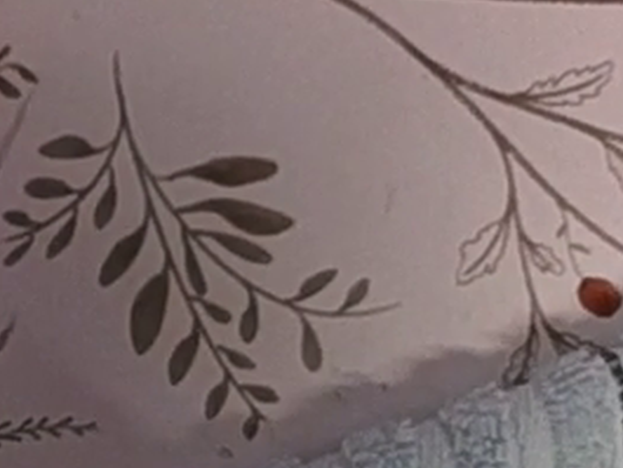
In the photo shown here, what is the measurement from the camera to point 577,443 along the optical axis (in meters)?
0.112

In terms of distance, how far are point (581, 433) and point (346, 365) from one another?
37mm

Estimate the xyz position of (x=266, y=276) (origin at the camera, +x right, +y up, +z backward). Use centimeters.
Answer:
(-0.6, -0.6, -11.0)

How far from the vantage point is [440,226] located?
0.373 ft

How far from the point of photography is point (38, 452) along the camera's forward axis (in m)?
0.106

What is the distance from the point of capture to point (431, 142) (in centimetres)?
11.3

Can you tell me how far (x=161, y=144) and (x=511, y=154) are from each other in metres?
0.050

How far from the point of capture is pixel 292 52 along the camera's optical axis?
0.110 m

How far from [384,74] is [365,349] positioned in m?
0.039

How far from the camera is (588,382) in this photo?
112 mm

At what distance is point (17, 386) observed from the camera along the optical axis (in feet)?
0.345

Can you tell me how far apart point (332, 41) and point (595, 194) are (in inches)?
1.81

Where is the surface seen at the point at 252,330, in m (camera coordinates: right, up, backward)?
(-0.008, -0.013, -0.110)

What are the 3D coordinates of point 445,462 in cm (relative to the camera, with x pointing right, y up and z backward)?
(1.9, -3.2, -10.9)

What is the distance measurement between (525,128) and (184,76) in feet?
0.164

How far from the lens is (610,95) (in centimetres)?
11.7

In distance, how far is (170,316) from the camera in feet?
0.355
